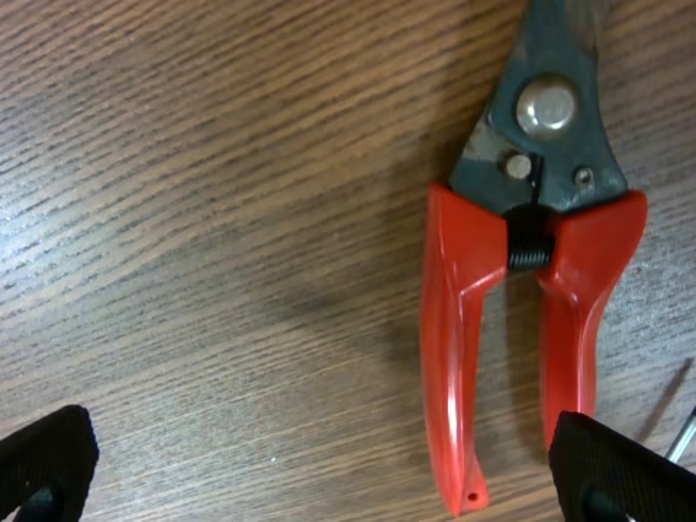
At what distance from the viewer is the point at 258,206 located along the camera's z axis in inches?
4.94

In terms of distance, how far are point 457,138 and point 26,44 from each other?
0.110 meters

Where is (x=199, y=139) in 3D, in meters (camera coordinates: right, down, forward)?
(-0.039, -0.031, 0.120)

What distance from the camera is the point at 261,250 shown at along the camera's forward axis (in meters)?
0.129

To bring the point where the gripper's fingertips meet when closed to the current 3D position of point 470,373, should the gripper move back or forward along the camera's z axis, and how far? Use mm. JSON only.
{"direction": "forward", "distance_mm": 29}

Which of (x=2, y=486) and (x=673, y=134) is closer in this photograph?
(x=2, y=486)

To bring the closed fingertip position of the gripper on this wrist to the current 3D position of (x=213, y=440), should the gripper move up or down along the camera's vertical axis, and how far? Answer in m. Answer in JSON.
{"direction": "down", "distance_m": 0.023}

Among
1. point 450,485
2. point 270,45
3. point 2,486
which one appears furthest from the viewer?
point 450,485

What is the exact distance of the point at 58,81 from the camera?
0.115 m

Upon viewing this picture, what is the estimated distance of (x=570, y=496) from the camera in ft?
0.296

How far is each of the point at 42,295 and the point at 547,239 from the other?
139mm

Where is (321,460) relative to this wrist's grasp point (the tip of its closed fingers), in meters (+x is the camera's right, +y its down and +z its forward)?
(-0.003, 0.030, 0.058)

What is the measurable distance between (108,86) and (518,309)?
125 mm

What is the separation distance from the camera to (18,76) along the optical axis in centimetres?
11.3

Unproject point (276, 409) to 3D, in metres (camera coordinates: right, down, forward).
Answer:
(-0.023, 0.046, 0.146)

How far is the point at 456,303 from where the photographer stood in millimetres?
116

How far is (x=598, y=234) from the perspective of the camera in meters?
0.114

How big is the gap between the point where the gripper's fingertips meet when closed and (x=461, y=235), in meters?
0.055

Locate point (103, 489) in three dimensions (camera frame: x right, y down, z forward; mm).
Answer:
(-83, 78, 155)

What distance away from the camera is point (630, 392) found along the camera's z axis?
146 millimetres

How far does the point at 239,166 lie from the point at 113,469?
111 mm

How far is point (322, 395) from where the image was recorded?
14.4cm

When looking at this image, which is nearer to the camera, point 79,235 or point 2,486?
point 2,486

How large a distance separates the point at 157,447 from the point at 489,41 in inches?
6.02

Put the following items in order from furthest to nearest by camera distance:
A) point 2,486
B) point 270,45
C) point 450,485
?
point 450,485, point 270,45, point 2,486

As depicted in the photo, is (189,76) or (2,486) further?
(189,76)

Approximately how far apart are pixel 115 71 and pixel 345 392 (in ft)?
0.358
